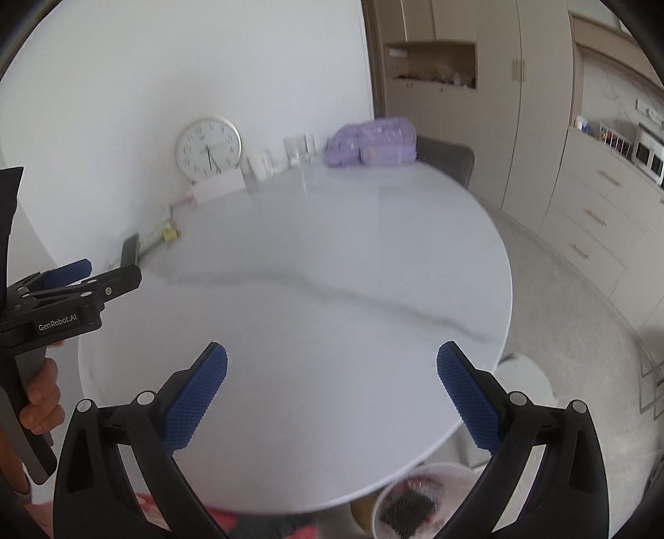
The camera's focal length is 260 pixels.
Q: Need the closer of the point at [348, 248] and the point at [495, 109] to the camera.
A: point at [348, 248]
Q: Please verify whether the lens is less than 40 inches from the point at [173, 326].
A: yes
Q: In this picture, how far from the camera is the point at [375, 243] (inches)? No need to be exact.
A: 21
Q: Camera-to-point at [299, 133] range (inches)? No need to be exact.
A: 36
Q: What's the range from the camera to the point at [526, 187] (inches)? No need to be exact.
A: 56
